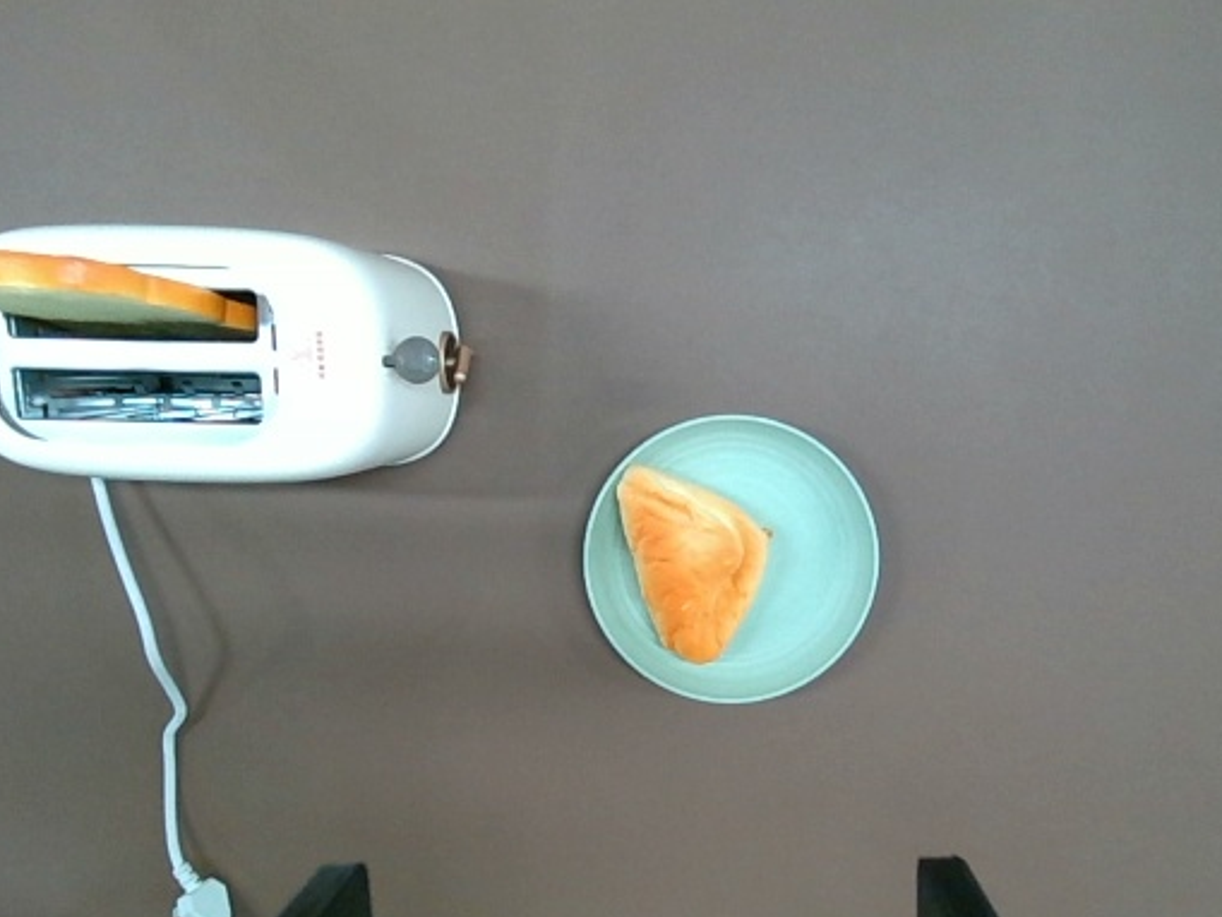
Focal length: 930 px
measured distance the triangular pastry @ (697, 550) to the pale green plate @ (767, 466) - 8 centimeters
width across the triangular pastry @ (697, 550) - 9 centimeters
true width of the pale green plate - 20 centimeters
